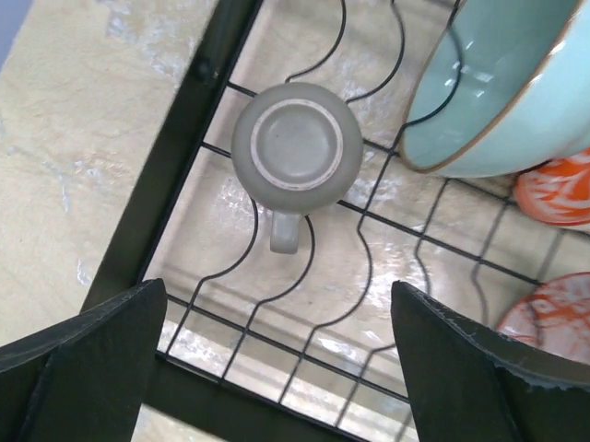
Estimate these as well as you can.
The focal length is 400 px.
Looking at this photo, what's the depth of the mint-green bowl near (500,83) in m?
~0.205 m
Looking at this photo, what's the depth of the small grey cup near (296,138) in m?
~0.170 m
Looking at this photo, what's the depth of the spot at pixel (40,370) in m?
~0.075 m
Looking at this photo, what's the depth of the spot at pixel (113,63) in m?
~0.254 m
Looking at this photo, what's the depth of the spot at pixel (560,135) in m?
~0.150 m
